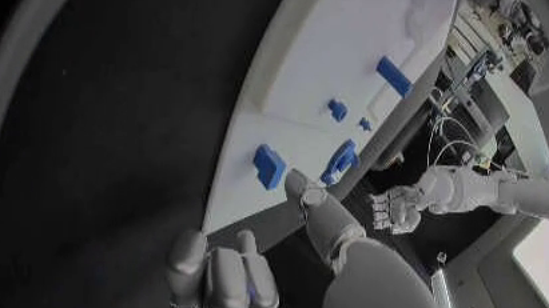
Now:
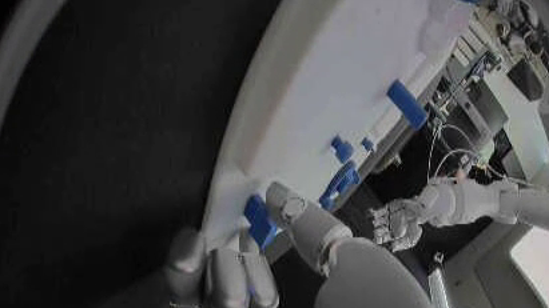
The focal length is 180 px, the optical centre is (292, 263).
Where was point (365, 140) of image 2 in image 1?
[363, 120]
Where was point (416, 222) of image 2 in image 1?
[415, 208]
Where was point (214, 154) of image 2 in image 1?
[234, 95]
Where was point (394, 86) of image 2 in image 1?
[383, 61]
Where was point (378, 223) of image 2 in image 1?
[378, 207]
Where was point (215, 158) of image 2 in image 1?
[235, 99]
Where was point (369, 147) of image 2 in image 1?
[367, 128]
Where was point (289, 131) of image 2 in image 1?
[293, 79]
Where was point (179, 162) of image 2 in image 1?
[209, 94]
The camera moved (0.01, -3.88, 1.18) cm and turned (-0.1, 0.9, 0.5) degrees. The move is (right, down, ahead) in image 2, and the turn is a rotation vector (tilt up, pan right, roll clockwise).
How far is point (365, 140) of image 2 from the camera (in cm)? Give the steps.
Match in image 1: (363, 120)
Lens distortion: too large to triangulate
Depth ~ 22.4 cm
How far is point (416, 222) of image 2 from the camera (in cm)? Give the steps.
Match in image 1: (415, 208)
Lens distortion: too large to triangulate
Depth ~ 40.6 cm
